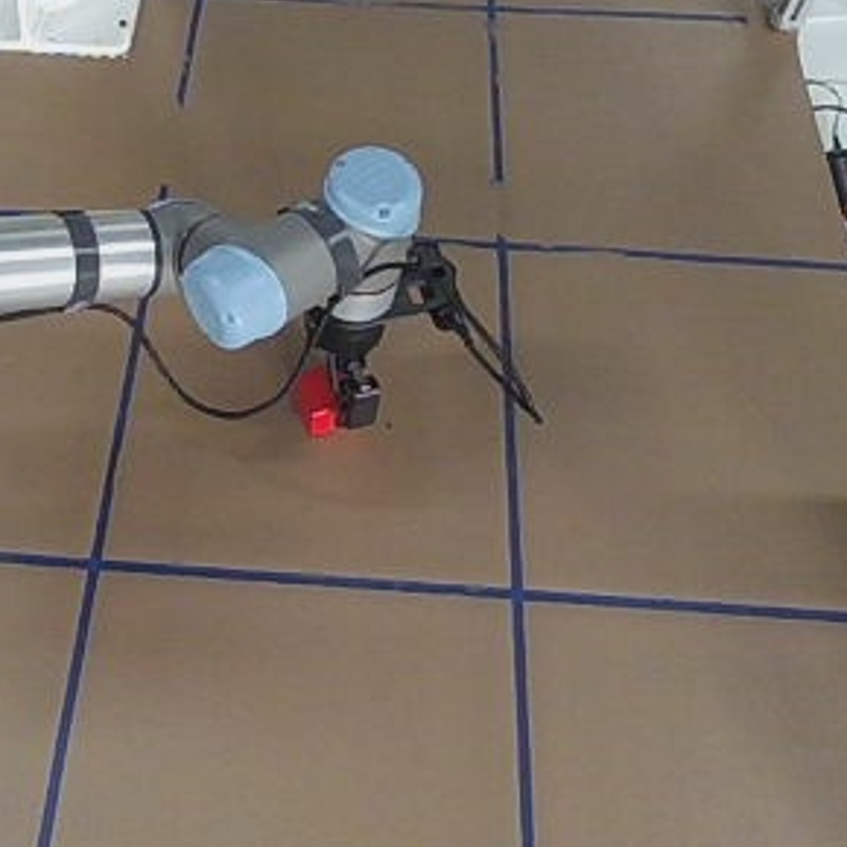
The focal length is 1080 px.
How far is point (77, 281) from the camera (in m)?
0.845
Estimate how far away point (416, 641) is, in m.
0.981
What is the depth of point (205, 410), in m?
1.113
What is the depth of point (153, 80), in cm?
138.6
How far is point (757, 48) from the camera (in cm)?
141.6
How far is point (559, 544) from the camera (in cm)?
103.3
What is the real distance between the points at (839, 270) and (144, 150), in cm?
81.9
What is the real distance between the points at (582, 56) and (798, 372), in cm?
49.7
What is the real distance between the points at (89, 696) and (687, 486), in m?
0.606
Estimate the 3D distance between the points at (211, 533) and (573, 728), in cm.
36.8
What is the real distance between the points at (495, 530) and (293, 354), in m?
0.274
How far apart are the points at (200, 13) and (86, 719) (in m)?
0.901
